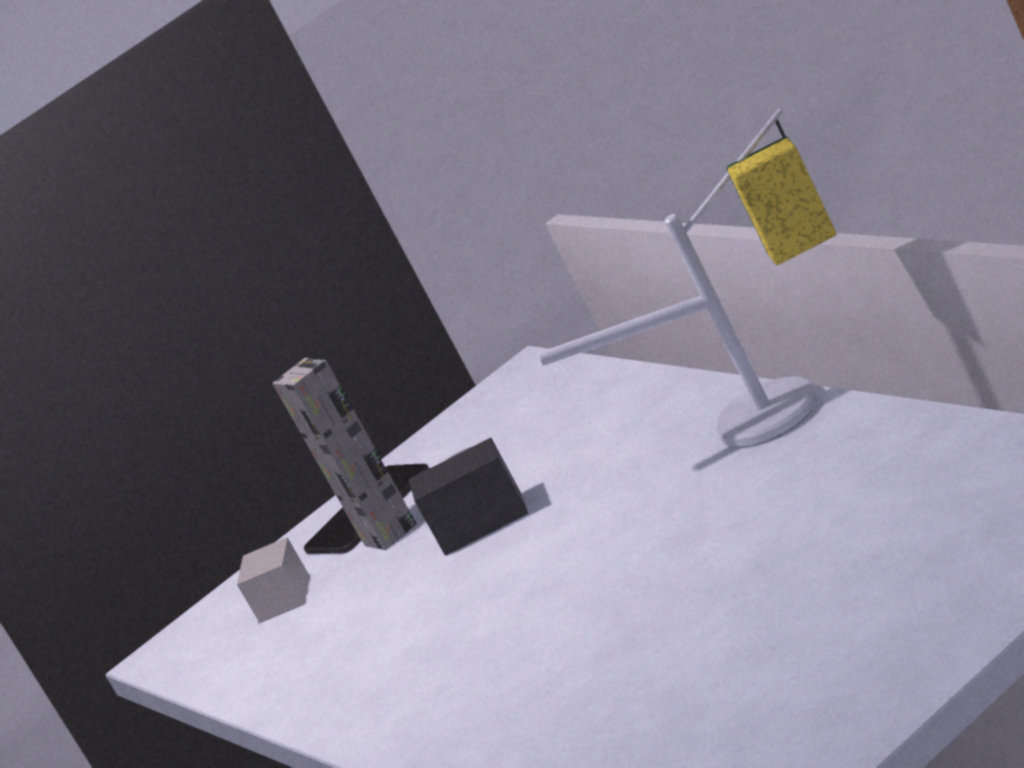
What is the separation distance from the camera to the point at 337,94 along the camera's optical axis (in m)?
7.050

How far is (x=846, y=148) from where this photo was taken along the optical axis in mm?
5197

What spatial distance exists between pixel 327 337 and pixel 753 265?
591 millimetres

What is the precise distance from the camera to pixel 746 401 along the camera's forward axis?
9.297 feet

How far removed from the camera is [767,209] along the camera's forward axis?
270.3 cm

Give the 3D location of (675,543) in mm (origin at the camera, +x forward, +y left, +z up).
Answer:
(2673, -151, -148)

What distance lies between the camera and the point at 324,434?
2.905 meters

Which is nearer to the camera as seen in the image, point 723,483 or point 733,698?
point 733,698

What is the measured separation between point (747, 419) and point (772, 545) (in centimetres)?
24.1

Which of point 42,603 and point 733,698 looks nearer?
point 733,698

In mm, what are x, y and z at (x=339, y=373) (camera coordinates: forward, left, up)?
(3355, 200, 12)

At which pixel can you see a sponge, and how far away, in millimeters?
(781, 200), 2702 millimeters

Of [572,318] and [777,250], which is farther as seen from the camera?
[572,318]

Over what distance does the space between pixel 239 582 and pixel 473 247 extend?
277.2 centimetres

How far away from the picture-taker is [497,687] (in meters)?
2.590

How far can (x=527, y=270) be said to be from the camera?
5.403m

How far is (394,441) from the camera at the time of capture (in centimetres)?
340.3

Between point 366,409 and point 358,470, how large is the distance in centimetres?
45.2
